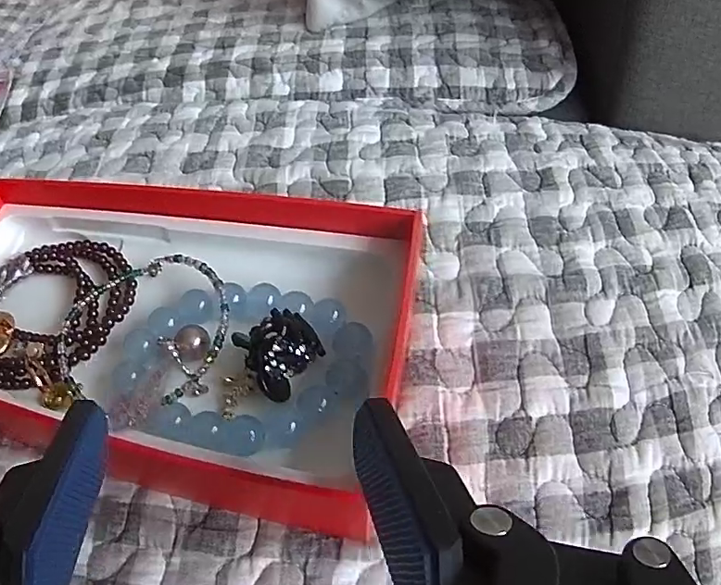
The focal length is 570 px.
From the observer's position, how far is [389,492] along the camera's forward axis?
0.302 feet

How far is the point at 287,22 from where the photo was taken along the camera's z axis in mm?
396

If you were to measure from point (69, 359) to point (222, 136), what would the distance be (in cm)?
16.7

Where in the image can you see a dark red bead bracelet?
(57, 264)

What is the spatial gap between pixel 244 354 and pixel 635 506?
0.148m

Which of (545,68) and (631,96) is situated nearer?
(631,96)

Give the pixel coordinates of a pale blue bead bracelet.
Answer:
[252,430]

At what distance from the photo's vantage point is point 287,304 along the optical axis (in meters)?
0.178

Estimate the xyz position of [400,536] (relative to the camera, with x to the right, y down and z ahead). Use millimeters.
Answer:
(8, 38, 85)

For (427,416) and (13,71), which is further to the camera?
(13,71)

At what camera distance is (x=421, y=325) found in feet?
0.734

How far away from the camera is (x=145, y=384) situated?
16.1cm

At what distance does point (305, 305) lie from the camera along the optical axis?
0.583 feet

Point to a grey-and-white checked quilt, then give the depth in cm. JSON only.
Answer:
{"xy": [576, 292], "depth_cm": 22.9}

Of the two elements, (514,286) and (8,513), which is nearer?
(8,513)

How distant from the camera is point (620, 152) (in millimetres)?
282

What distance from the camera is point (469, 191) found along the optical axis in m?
0.264

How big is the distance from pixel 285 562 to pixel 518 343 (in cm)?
11.7

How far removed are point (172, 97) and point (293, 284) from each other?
238 mm

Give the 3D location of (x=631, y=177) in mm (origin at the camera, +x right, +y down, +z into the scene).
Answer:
(142, -56, 266)

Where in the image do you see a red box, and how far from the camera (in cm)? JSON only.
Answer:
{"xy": [178, 467], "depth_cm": 14.3}
